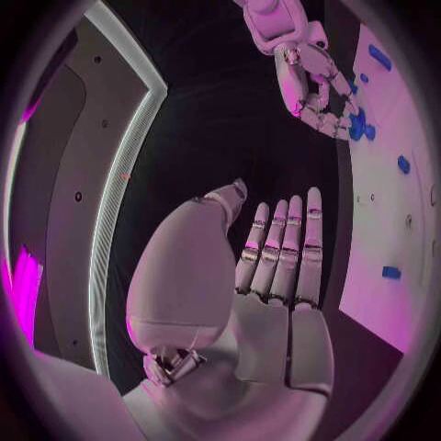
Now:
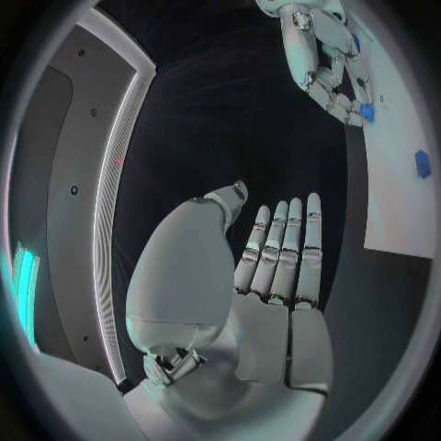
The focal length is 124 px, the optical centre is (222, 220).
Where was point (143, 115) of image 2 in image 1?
[152, 134]
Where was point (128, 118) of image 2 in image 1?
[136, 133]
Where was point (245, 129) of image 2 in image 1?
[249, 170]
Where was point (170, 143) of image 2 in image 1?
[176, 171]
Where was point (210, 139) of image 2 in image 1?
[216, 175]
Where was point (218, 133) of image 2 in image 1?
[223, 171]
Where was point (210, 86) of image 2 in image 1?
[219, 120]
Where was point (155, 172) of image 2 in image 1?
[160, 196]
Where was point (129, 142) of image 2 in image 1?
[135, 158]
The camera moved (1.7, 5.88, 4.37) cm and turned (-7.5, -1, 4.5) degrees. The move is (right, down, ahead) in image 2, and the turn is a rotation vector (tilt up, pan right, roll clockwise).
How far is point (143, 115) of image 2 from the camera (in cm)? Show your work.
Same point in image 1: (152, 134)
Lens distortion: too large to triangulate
Depth ~ 97.9 cm
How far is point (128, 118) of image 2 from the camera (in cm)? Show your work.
Same point in image 1: (136, 133)
Lens distortion: too large to triangulate
Depth ~ 96.9 cm
